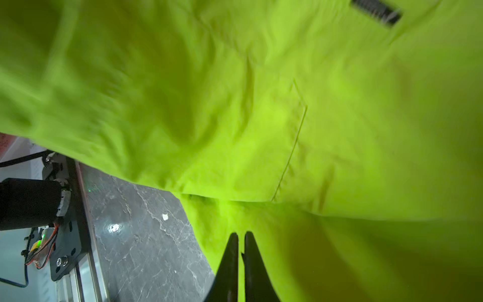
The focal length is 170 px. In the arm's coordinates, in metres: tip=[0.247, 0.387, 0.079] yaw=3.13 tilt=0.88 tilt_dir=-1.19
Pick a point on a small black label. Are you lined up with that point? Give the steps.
Small black label: pixel (379, 10)
Spot straight below the gripper: (261, 232)
Gap right in the picture: about 0.099 m
Gap up in the picture: about 0.135 m
Picture right, in the arm's axes = (cos(yaw), sin(yaw)) = (cos(3.13), sin(3.13)) = (-1.000, 0.012)
Picture up, in the arm's axes = (-sin(yaw), cos(yaw)) = (-0.012, -1.000)
Move = gap right * picture right + gap up * picture up = 0.099 * (-1.000, 0.012) + 0.135 * (-0.012, -1.000) = (-0.101, -0.134) m
Goal = tip + move = (0.247, 0.387) + (-0.101, -0.134) = (0.146, 0.253) m
Distance to move = sqrt((-0.101)^2 + (-0.134)^2) = 0.168 m
Lined up (within 0.02 m)? 0.168 >= 0.02, so no
